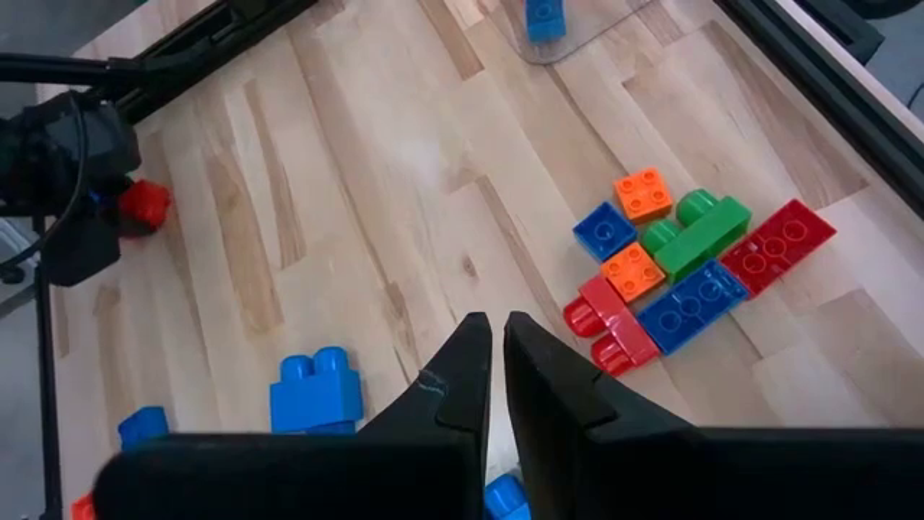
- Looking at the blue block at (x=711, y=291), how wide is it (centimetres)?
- 3.2 centimetres
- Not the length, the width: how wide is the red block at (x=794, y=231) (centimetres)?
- 3.1 centimetres
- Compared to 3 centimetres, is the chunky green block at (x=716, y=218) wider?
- yes
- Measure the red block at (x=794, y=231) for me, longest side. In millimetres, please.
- 62 millimetres
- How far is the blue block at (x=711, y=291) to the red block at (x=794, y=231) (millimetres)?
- 64 millimetres
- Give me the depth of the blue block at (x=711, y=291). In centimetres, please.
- 30.2 centimetres
